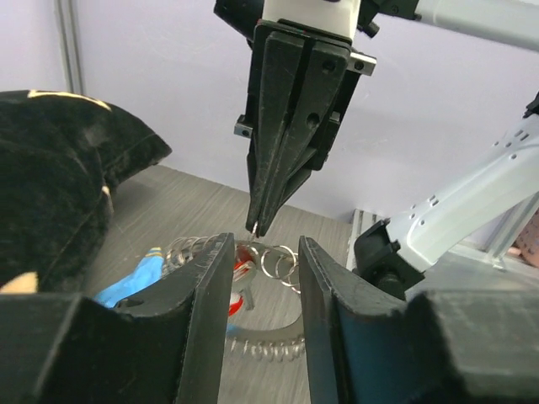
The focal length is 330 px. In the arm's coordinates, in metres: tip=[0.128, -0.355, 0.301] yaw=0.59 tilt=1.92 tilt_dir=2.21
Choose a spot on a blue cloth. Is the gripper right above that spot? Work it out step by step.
Blue cloth: pixel (146, 273)
Where the gripper would land: below the picture
Offset right in the picture ≈ -0.139 m
Offset up in the picture ≈ 0.238 m
Picture right, in the arm's axes = (cos(yaw), sin(yaw)) = (cos(0.59), sin(0.59)) = (0.831, 0.556)
Picture up, in the arm's axes = (-sin(yaw), cos(yaw)) = (-0.556, 0.831)
Move = offset right × picture right + offset up × picture up = -0.139 × (0.831, 0.556) + 0.238 × (-0.556, 0.831) = (-0.248, 0.120) m
New position = tip + move = (0.128, -0.355) + (-0.248, 0.120) = (-0.120, -0.235) m
Distance to move = √((-0.248)² + 0.120²) = 0.276 m
Lined up (within 0.02 m)? 0.276 ≥ 0.02, so no
